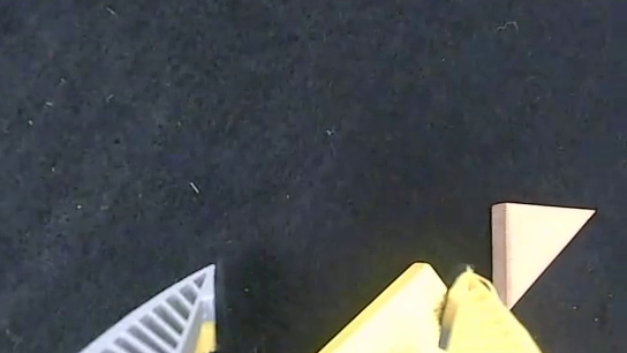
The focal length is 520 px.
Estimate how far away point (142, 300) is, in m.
0.14
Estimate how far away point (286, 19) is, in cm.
16.2
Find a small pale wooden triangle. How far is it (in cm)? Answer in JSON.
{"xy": [530, 234], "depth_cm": 17.2}
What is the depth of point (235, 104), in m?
0.16
